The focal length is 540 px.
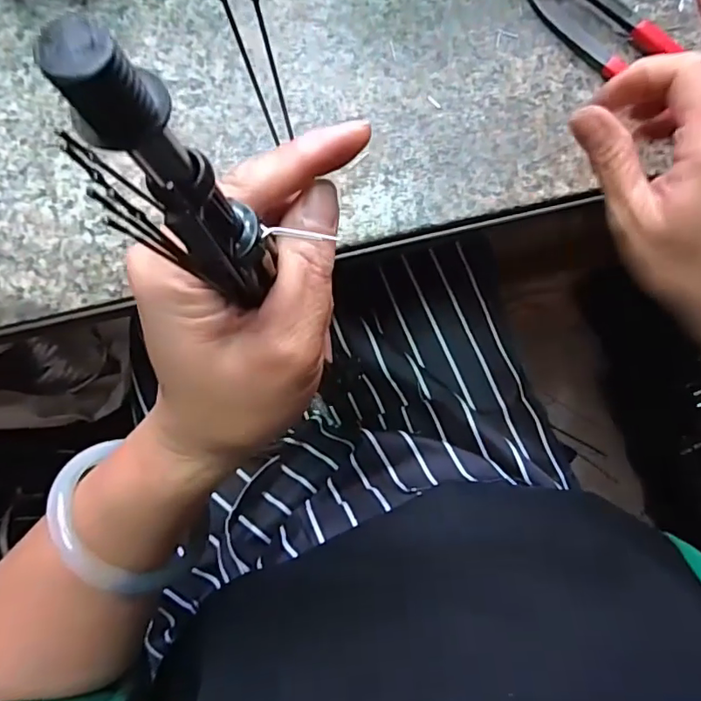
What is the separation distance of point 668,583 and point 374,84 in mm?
317

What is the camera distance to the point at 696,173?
0.201 m

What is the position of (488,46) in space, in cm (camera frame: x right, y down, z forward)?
(8.6, -18.7, 30.8)

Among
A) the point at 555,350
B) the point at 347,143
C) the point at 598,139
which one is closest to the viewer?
the point at 347,143

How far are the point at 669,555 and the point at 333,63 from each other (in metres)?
0.344

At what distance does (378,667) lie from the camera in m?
0.246

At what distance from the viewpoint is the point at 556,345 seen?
1.155 metres

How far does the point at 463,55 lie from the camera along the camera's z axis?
12.19 inches

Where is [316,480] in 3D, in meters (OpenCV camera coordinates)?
(-0.023, 0.101, 0.450)

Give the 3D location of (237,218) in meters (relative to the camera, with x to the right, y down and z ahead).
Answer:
(-0.028, -0.035, 0.142)

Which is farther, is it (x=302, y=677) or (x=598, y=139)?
(x=302, y=677)

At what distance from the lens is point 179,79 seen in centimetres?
32.2

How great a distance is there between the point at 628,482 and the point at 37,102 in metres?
1.156

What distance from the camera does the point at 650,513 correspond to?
1053 mm

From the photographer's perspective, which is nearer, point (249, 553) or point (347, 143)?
point (347, 143)

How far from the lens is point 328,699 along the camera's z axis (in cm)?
23.6

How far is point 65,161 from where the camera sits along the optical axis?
330 mm

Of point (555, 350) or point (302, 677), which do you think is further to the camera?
point (555, 350)

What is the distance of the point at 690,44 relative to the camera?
297 millimetres

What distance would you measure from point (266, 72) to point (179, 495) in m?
0.248

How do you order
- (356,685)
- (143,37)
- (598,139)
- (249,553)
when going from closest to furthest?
(598,139)
(356,685)
(143,37)
(249,553)

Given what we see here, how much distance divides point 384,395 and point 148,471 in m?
0.270
